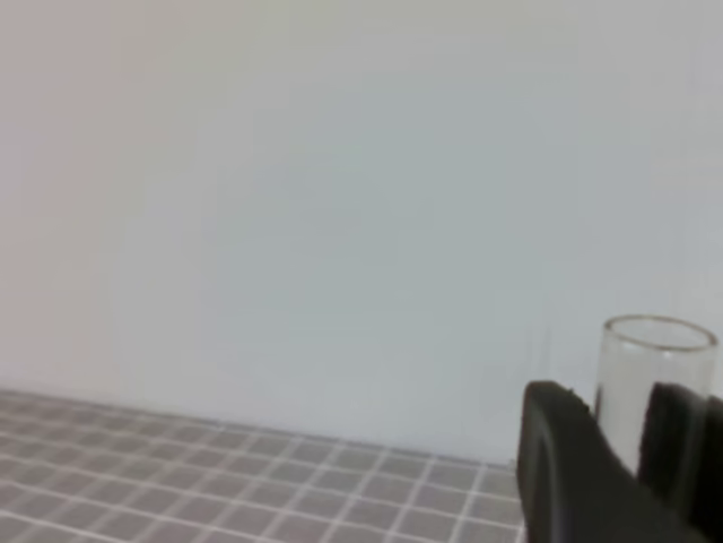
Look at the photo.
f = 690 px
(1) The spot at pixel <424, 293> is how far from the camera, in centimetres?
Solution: 63.4 cm
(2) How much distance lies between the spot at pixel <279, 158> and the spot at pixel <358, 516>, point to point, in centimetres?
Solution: 32.8 cm
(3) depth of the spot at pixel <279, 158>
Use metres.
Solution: 0.647 m
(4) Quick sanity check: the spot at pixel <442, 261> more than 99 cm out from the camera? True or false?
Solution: False
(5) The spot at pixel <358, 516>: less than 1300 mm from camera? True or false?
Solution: True
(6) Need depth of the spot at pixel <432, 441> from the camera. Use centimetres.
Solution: 67.3 cm
